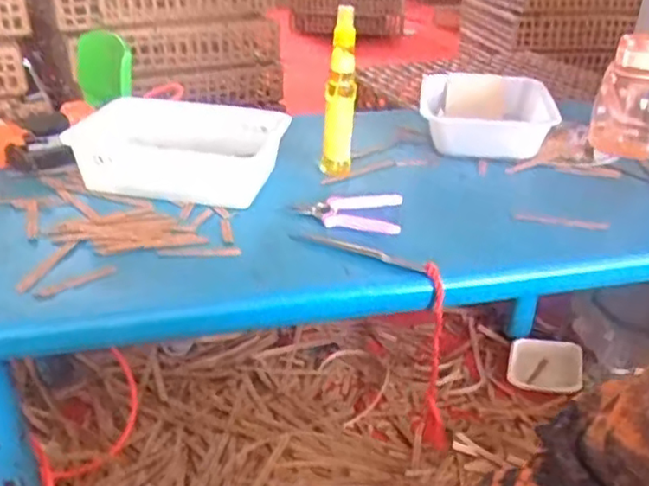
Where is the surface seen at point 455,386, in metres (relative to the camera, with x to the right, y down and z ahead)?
(0.261, 0.287, 1.351)

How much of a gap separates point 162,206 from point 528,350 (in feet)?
2.87

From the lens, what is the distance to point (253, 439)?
119.6 cm

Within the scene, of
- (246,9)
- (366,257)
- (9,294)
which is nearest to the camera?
(9,294)

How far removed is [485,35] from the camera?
268.9cm

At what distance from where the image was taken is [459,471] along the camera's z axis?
1.10 metres

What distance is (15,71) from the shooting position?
195.9cm

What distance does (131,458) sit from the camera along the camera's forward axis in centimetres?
116.2

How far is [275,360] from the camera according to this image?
1400 millimetres

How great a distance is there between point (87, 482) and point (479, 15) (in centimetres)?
217.9

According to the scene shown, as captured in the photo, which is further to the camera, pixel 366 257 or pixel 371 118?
pixel 371 118

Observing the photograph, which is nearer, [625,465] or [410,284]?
[625,465]

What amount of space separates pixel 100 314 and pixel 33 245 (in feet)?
0.61

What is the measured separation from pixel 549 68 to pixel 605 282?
116.0 centimetres

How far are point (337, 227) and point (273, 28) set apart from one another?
1718 millimetres

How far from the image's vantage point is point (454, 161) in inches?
40.92

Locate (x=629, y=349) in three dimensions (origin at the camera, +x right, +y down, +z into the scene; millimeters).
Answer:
(613, 215, 1365)

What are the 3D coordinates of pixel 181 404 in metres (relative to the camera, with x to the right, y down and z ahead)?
(-0.267, 0.301, 1.268)

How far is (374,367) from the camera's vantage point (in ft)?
4.53

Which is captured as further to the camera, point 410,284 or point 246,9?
point 246,9

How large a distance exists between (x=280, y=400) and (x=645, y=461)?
41.80 inches

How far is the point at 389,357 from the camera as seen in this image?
142.0cm

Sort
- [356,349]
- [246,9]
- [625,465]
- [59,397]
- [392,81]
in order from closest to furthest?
[625,465]
[59,397]
[356,349]
[392,81]
[246,9]
